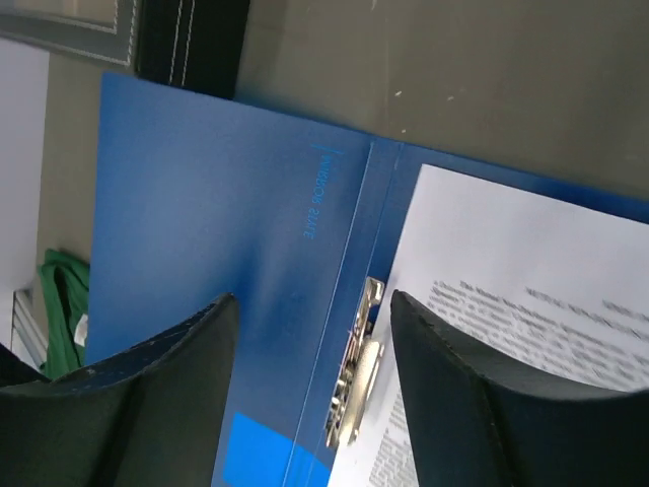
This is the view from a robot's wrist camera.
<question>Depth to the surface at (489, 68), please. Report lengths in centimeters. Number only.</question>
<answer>18.3</answer>
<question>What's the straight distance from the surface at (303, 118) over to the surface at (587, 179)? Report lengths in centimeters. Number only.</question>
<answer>15.1</answer>
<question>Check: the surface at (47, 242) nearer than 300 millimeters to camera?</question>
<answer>No.</answer>
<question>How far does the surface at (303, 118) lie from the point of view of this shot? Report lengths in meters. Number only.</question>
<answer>0.238</answer>
